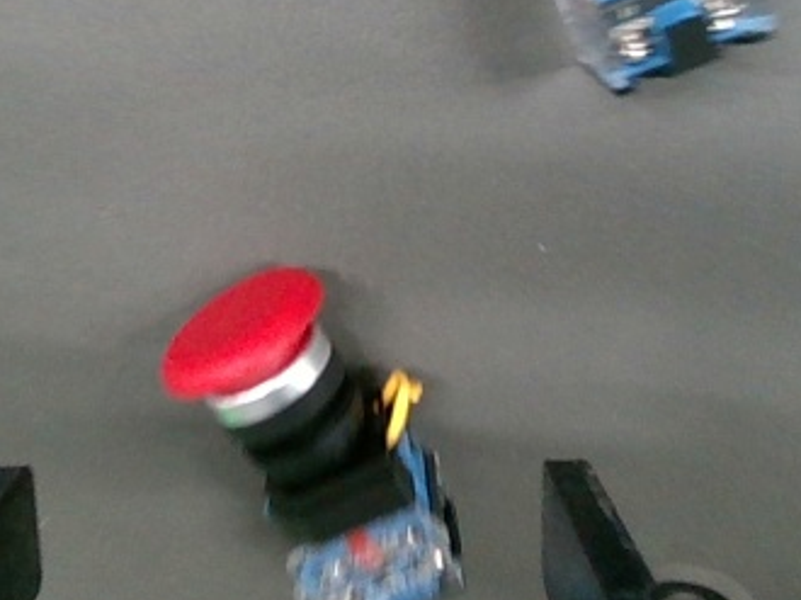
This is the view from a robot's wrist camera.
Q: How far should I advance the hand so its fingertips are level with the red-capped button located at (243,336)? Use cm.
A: Around 3.0 cm forward.
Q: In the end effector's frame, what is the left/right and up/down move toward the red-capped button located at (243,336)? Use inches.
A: Shift 0.5 in left and 1.1 in up.
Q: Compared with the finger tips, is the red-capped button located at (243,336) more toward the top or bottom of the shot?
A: The red-capped button located at (243,336) is closer to the top edge than the finger tips.
